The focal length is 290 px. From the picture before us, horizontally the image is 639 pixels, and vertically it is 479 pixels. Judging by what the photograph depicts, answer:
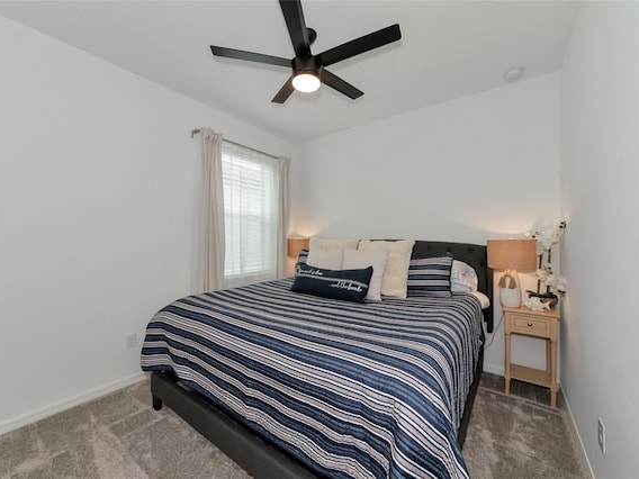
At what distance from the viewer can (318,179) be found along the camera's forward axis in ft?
13.0

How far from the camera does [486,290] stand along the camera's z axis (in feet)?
8.57

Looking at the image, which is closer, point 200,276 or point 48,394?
point 48,394

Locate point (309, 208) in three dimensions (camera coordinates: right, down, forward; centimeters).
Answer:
(-14, -44, 405)

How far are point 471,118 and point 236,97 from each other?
7.62 feet

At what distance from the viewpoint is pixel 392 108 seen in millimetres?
3081

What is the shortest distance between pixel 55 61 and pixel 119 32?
0.53 metres

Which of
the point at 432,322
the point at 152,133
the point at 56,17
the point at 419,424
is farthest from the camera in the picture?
the point at 152,133

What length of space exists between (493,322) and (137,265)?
3242mm

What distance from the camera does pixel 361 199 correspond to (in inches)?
140

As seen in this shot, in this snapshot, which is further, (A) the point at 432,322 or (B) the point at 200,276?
(B) the point at 200,276

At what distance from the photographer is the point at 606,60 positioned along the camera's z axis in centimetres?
128

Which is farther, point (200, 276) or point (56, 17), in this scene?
point (200, 276)

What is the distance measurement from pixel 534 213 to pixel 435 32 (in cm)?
169

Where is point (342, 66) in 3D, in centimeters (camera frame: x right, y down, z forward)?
(19, -141, 233)

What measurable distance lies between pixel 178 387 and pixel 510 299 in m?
2.52

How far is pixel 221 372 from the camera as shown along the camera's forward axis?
1.51 m

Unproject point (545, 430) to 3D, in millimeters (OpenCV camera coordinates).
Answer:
(1420, 1202, 1801)

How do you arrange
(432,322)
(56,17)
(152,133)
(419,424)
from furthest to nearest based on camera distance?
(152,133) → (56,17) → (432,322) → (419,424)

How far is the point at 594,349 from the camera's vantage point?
1450 millimetres

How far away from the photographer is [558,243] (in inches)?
93.9

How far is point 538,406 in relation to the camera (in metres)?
2.06

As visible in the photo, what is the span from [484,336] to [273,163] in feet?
9.87
